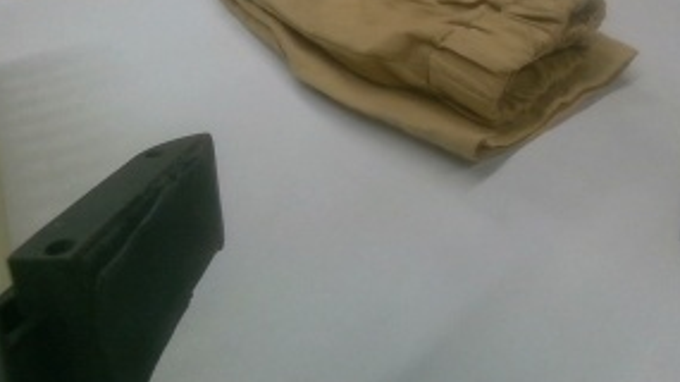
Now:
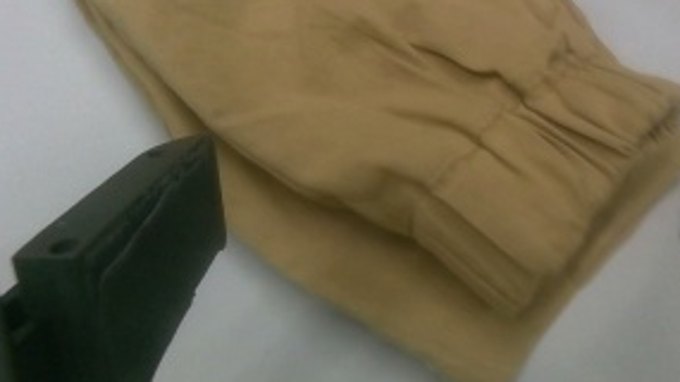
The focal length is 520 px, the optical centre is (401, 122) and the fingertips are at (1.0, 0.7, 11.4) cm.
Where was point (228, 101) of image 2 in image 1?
[315, 22]
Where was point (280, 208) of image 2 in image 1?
[350, 84]
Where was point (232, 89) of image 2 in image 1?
[319, 19]
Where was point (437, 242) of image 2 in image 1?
[442, 75]
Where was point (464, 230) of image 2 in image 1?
[457, 62]
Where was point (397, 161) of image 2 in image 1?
[417, 30]
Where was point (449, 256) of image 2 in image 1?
[449, 81]
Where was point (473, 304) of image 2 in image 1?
[468, 121]
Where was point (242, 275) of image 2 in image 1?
[318, 114]
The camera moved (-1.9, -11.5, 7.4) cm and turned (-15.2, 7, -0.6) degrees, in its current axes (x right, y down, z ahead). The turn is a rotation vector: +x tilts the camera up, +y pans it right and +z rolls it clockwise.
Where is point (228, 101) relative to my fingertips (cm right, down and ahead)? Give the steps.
Same point in image 1: (315, 22)
Lens distortion: small
With the camera's turn undone = (315, 22) rotated by (15.2, -7, 0.6) degrees = (238, -140)
Disparity in y = -140 − 101 = -241 px
Pixels from centre = -140 − 122 = -262 px
Depth = (focal length × move down − pixels from centre × move ahead) / disparity = (520 × (-11.5) − (-262) × 7.4) / (-241) = (-5980 − (-1938.8)) / (-241) = -4041.2 / (-241) = 16.8 cm
Right of the camera = (x − centre x) × depth / focal length = (228 − 401) × 16.8 / 520 = -5.6 cm
Down from the camera = (y − centre y) × depth / focal length = (101 − 122) × 16.8 / 520 = -0.7 cm
From the fingertips = (right, down, depth) − fingertips = (-5.6, -0.7, 16.8) − (1.0, 0.7, 11.4) = (-6.6, -1.4, 5.4) cm
Is that point where the fingertips would close? no
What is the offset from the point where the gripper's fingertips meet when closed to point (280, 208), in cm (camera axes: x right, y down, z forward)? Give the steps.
Same point in image 1: (350, 84)
Lens distortion: small
With the camera's turn undone = (350, 84) rotated by (15.2, -7, 0.6) degrees = (281, -64)
Disparity in y = -64 − 208 = -272 px
Pixels from centre = -64 − 122 = -186 px
Depth = (focal length × move down − pixels from centre × move ahead) / disparity = (520 × (-11.5) − (-186) × 7.4) / (-272) = (-5980 − (-1376.4)) / (-272) = -4603.6 / (-272) = 16.9 cm
Right of the camera = (x − centre x) × depth / focal length = (280 − 401) × 16.9 / 520 = -3.9 cm
Down from the camera = (y − centre y) × depth / focal length = (208 − 122) × 16.9 / 520 = 2.8 cm
From the fingertips = (right, down, depth) − fingertips = (-3.9, 2.8, 16.9) − (1.0, 0.7, 11.4) = (-4.9, 2.1, 5.5) cm
Is that point where the fingertips would close? no
